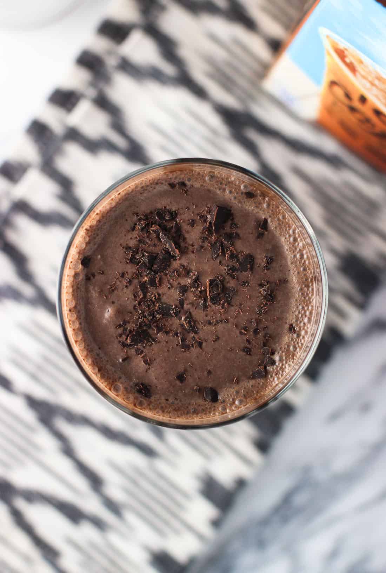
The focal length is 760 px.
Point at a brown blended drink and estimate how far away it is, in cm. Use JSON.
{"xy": [191, 292], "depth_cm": 21.6}
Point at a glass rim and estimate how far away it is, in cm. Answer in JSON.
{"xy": [312, 242], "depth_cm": 21.7}
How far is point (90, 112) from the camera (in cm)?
24.6
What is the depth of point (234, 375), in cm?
22.0
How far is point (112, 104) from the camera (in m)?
0.246
